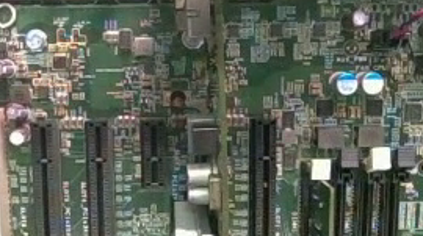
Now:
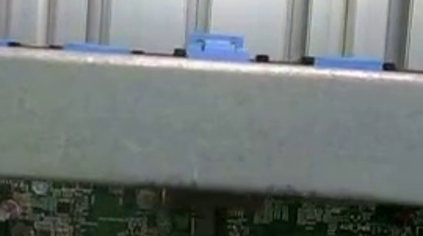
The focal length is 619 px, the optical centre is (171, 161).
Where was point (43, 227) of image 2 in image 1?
[41, 83]
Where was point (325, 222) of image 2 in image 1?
[321, 55]
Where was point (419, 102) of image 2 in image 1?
moved
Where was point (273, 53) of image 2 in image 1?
out of view
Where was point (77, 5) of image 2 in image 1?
out of view
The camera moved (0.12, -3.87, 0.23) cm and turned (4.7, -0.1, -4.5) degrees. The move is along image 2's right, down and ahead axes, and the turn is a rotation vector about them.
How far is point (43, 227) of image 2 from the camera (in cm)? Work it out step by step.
Match in image 1: (41, 83)
Lens distortion: small
Without the rotation = (41, 83) rotated by (-4.7, 0.1, 4.5) degrees = (48, 124)
Disparity in y = 124 − 227 = -103 px
Pixels from centre = 124 − 161 = -37 px
Depth = (focal length × move down − pixels from centre × move ahead) ÷ disparity = (619 × (-3.87) − (-37) × 0.23) ÷ (-103) = (-2395.53 − (-8.51)) ÷ (-103) = -2387.02 ÷ (-103) = 23.2 cm
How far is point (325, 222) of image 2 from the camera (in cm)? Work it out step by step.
Match in image 1: (321, 55)
Lens distortion: small
Without the rotation = (321, 55) rotated by (-4.7, 0.1, 4.5) degrees = (326, 119)
Disparity in y = 119 − 222 = -103 px
Pixels from centre = 119 − 161 = -42 px
Depth = (focal length × move down − pixels from centre × move ahead) ÷ disparity = (619 × (-3.87) − (-42) × 0.23) ÷ (-103) = (-2395.53 − (-9.66)) ÷ (-103) = -2385.87 ÷ (-103) = 23.2 cm
